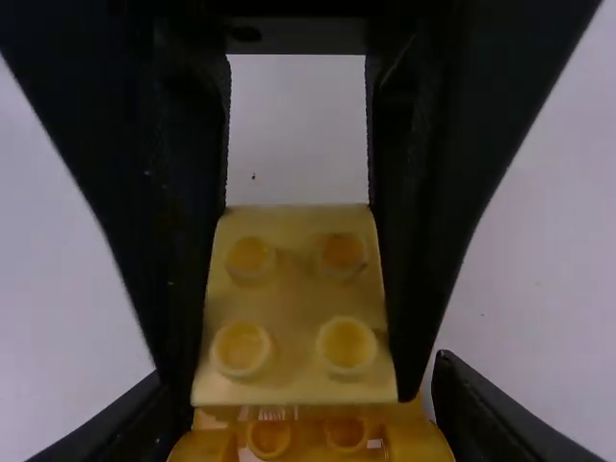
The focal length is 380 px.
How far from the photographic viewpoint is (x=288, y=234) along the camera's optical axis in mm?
82

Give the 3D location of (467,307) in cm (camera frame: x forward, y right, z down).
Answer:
(11.7, 4.9, 2.2)

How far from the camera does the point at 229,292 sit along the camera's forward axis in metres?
0.07

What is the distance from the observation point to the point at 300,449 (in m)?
0.08

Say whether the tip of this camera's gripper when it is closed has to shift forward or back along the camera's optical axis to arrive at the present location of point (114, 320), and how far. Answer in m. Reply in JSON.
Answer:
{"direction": "forward", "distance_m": 0.024}

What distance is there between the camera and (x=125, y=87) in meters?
0.04

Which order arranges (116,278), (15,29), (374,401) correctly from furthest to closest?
(116,278) > (374,401) > (15,29)

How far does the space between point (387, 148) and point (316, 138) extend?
0.294ft

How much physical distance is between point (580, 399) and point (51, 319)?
0.519 feet

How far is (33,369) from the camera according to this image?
0.365ft

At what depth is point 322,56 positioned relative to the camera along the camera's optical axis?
0.20 metres

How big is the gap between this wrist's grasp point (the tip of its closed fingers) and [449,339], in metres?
0.04

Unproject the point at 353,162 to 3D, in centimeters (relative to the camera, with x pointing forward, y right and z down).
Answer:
(15.5, 1.8, -3.0)

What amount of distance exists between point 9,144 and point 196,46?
0.16m

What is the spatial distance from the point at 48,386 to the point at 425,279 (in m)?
0.11

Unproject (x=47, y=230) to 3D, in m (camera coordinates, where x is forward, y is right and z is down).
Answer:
(0.141, -0.099, -0.002)

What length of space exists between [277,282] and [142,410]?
0.03 metres

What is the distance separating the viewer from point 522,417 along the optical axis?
0.06 meters

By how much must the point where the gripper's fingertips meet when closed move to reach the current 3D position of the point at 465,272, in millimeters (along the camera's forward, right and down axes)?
(29, 51, -23)

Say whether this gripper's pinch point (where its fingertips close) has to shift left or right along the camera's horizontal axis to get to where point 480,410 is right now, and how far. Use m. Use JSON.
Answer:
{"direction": "right", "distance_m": 0.030}

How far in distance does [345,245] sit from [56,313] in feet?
0.34

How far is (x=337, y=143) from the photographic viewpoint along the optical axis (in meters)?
0.16

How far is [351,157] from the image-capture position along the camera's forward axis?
15.6 centimetres

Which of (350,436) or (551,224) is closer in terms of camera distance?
(350,436)

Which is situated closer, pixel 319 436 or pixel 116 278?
pixel 319 436

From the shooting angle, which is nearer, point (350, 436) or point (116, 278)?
point (350, 436)

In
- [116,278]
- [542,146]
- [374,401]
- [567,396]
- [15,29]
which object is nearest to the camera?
[15,29]
